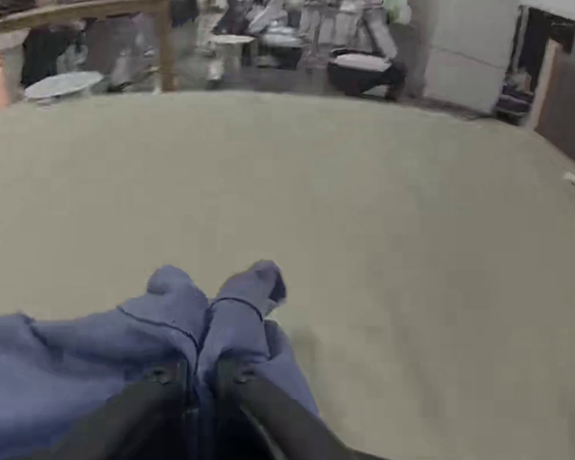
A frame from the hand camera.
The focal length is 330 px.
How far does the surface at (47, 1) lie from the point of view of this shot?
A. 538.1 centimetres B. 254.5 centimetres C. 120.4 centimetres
C.
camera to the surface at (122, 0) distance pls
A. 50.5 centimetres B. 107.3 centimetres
B.
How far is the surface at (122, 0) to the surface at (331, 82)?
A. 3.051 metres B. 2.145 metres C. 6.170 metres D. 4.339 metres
B.
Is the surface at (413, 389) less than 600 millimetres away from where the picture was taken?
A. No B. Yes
B.
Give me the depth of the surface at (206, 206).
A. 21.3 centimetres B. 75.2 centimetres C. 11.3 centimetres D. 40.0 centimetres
D.
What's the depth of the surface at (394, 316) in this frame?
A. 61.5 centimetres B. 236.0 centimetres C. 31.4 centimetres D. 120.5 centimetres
C.
